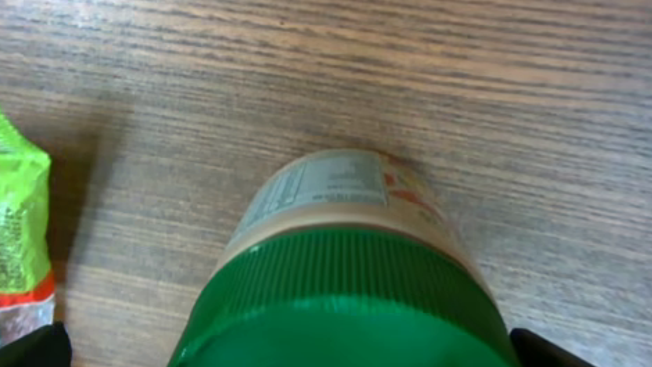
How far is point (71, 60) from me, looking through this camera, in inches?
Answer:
Its depth is about 5.4in.
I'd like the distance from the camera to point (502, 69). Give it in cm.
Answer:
Looks like 13.3cm.
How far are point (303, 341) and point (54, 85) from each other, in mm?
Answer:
Roughly 125mm.
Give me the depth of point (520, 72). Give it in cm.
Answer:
Its depth is about 13.3cm.
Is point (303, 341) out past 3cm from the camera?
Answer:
yes
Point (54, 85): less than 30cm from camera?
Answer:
yes
